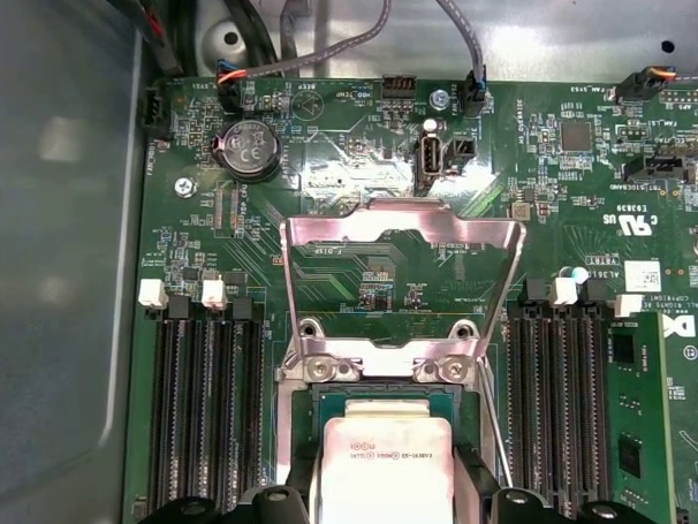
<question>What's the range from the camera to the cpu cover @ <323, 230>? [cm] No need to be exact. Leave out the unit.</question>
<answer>11</answer>
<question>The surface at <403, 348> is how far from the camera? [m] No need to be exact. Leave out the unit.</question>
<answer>0.16</answer>
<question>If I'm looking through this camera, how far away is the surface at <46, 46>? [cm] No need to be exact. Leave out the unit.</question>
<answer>12</answer>
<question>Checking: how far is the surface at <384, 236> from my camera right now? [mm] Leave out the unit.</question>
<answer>167</answer>
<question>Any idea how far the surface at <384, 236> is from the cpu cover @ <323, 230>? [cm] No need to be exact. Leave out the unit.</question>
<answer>6</answer>
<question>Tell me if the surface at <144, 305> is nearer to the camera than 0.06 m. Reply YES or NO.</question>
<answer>NO</answer>
